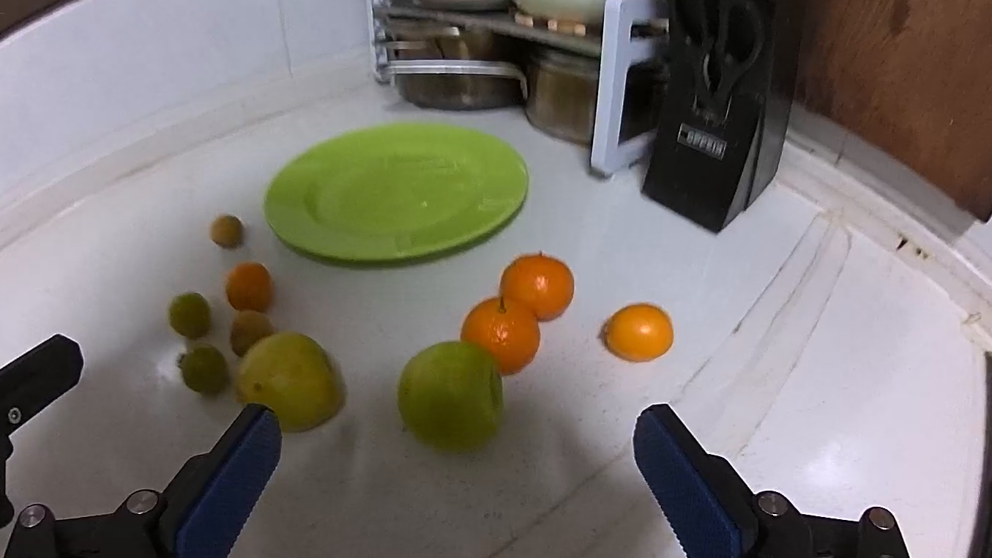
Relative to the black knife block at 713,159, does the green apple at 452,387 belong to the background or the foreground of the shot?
the foreground
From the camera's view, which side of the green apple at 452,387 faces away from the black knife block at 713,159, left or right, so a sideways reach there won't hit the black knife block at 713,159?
left
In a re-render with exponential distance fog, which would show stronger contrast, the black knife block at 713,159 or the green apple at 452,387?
the green apple
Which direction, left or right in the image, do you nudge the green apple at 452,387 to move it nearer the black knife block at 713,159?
right
